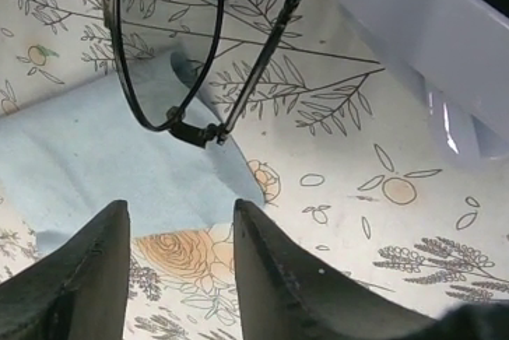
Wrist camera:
What is the remaining forward travel for the fingers to reach the light blue soft cloth near (72, 153), in cm? Roughly is fine. Leave out the unit.
Answer:
6
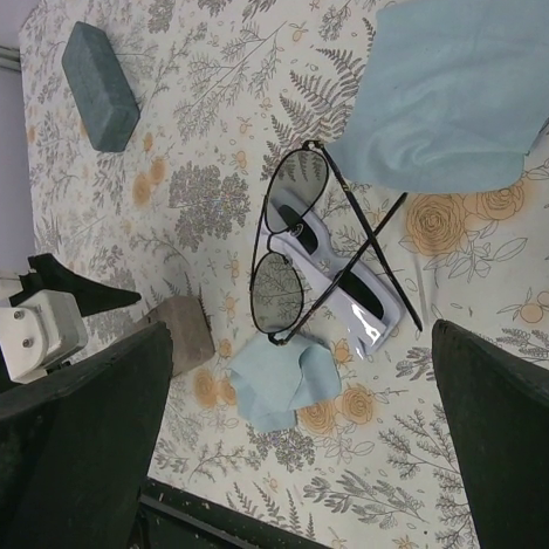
What is the remaining forward travel for the fingers to reach the light blue cloth near (471, 68), in cm? Roughly is fine. Leave out the unit.
Answer:
18
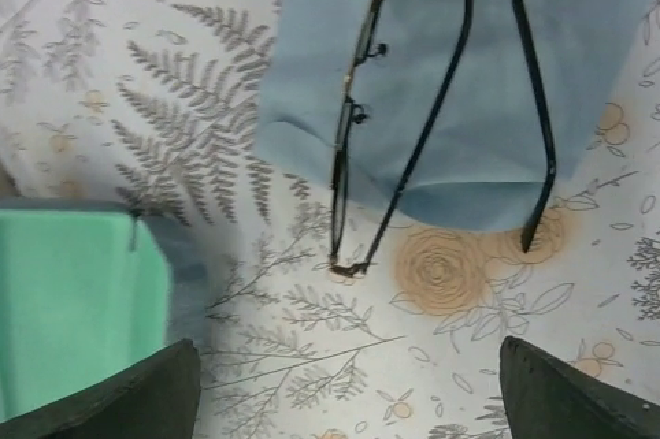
What is the remaining forward travel for the fingers to reach the light blue cloth near (479, 171), in cm? Roughly is fine. Leave out the unit.
Answer:
9
